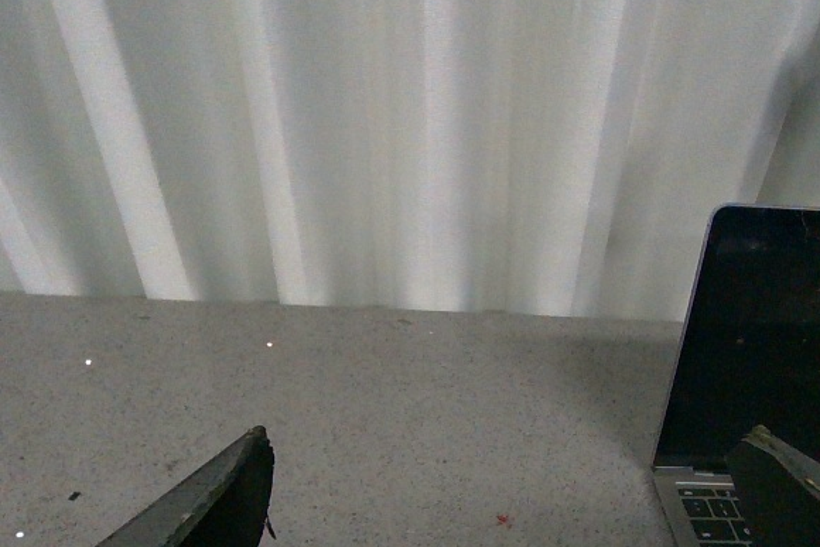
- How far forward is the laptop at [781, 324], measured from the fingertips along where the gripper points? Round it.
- 0.25 meters.
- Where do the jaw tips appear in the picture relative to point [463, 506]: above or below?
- Above.
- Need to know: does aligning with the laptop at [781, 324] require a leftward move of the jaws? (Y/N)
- N
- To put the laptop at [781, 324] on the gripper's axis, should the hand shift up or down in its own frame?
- Down.
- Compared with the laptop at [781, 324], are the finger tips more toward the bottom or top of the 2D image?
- Bottom.
